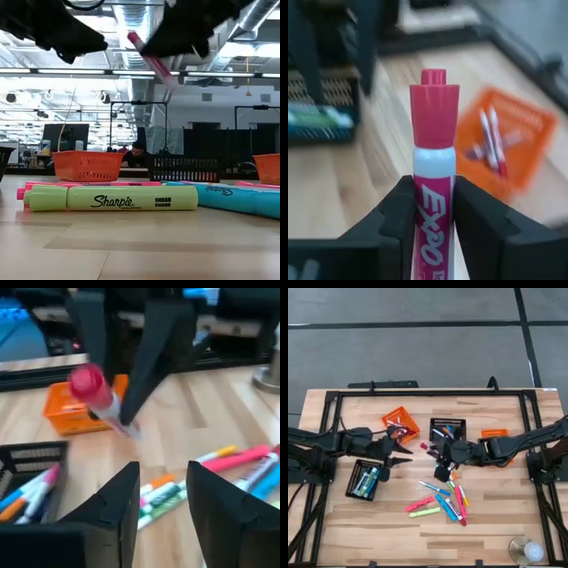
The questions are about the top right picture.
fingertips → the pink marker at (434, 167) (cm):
2
